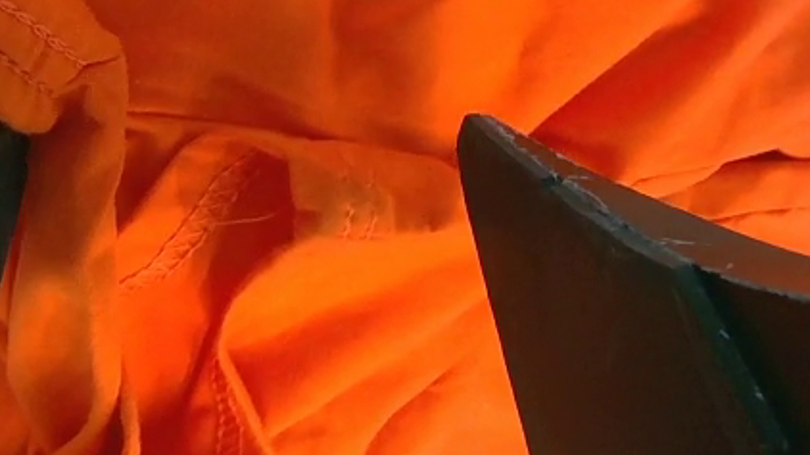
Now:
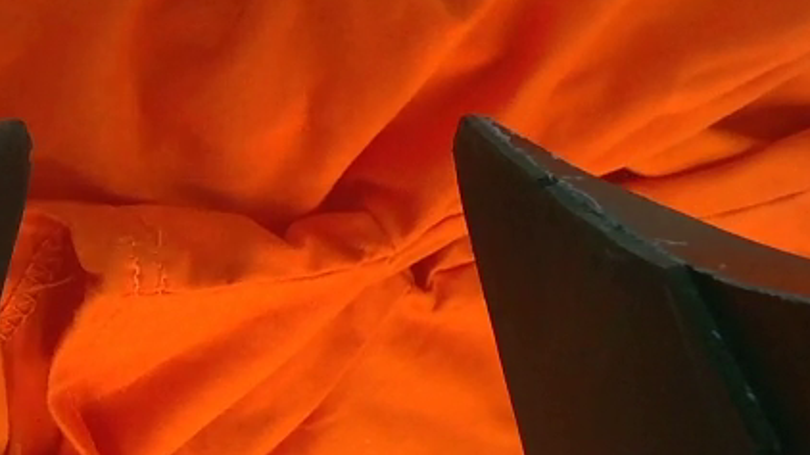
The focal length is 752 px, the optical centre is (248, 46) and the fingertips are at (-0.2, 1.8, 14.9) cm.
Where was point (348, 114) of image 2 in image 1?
[564, 59]
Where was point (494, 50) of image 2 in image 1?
[704, 7]
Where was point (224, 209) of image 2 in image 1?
[423, 151]
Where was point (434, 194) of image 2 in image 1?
[633, 152]
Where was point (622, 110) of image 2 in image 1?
out of view
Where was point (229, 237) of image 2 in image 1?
[433, 182]
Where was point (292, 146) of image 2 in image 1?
[502, 89]
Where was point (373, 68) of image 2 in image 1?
[598, 12]
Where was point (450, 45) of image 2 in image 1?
out of view
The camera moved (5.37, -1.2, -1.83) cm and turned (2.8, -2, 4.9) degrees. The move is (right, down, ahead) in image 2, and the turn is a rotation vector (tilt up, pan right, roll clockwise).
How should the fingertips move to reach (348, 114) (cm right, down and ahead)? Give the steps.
Match in image 1: (564, 59)
Lens distortion: small
With the camera's turn undone = (564, 59) rotated by (-2.8, 2, -4.9) degrees = (597, 68)
Disparity in x = 597 − 348 = 249 px
Pixels from centre = 597 − 248 = 349 px
Depth = (focal length × move right − pixels from centre × move ahead) / disparity = (752 × 5.37 − 349 × (-1.83)) / 249 = (4038.24 − (-638.67)) / 249 = 4676.91 / 249 = 18.8 cm
Right of the camera = (x − centre x) × depth / focal length = (348 − 248) × 18.8 / 752 = 2.5 cm
Down from the camera = (y − centre y) × depth / focal length = (114 − 46) × 18.8 / 752 = 1.7 cm
From the fingertips = (right, down, depth) − fingertips = (2.5, 1.7, 18.8) − (-0.2, 1.8, 14.9) = (2.7, -0.1, 3.9) cm
Between the fingers? no
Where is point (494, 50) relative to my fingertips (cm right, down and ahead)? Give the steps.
Match in image 1: (704, 7)
Lens distortion: small
With the camera's turn undone = (704, 7) rotated by (-2.8, 2, -4.9) degrees = (736, 3)
Disparity in x = 736 − 494 = 242 px
Pixels from centre = 736 − 248 = 488 px
Depth = (focal length × move right − pixels from centre × move ahead) / disparity = (752 × 5.37 − 488 × (-1.83)) / 242 = (4038.24 − (-893.04)) / 242 = 4931.28 / 242 = 20.4 cm
Right of the camera = (x − centre x) × depth / focal length = (494 − 248) × 20.4 / 752 = 6.7 cm
Down from the camera = (y − centre y) × depth / focal length = (50 − 46) × 20.4 / 752 = 0.1 cm
From the fingertips = (right, down, depth) − fingertips = (6.7, 0.1, 20.4) − (-0.2, 1.8, 14.9) = (6.9, -1.7, 5.5) cm
Between the fingers? no
